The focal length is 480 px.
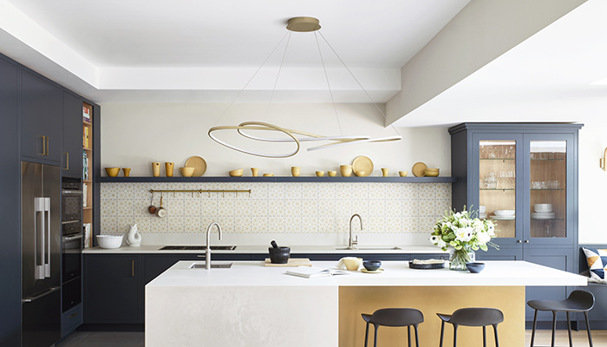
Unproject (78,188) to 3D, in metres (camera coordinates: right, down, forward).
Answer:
(-2.35, 0.16, 5.05)

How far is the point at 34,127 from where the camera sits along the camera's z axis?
4070 mm

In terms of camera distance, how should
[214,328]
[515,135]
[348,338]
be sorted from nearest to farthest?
[214,328] < [348,338] < [515,135]

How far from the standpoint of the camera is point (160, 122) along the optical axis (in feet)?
18.9

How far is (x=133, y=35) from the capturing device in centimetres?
396

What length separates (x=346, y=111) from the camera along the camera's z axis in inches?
230

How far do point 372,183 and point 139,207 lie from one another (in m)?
2.80

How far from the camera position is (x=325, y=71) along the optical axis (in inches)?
201

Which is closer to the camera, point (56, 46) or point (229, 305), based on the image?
point (229, 305)

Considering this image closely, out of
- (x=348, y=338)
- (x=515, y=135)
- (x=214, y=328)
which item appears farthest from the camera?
(x=515, y=135)

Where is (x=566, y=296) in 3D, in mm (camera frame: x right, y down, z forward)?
(2919, 1361, 5355)

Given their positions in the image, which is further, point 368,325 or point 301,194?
point 301,194

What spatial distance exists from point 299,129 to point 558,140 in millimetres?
2959

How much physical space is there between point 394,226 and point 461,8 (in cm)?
307

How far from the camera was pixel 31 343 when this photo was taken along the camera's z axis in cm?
403

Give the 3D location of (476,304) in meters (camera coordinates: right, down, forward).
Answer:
(1.37, 1.04, 3.82)

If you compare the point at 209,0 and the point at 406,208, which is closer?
the point at 209,0

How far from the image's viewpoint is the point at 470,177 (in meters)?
5.40

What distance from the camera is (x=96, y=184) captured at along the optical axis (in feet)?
18.5

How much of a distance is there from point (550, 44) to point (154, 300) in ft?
9.15

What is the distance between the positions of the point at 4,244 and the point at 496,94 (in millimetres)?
3962

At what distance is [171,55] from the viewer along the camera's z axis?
4539 millimetres

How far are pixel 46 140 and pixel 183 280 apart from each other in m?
2.03
